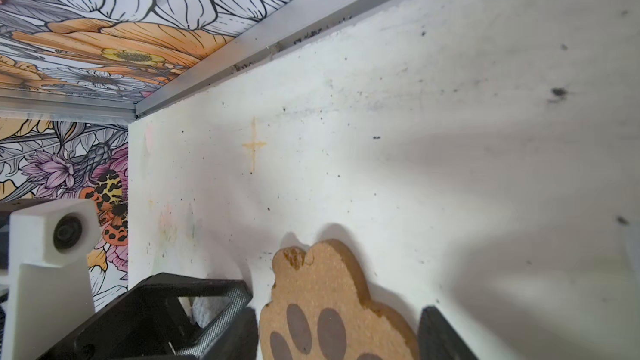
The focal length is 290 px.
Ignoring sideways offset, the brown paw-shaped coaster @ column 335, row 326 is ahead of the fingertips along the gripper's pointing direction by 2.7 centimetres.
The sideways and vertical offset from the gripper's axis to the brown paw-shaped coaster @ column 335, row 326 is 0.1 centimetres right and 4.1 centimetres down.
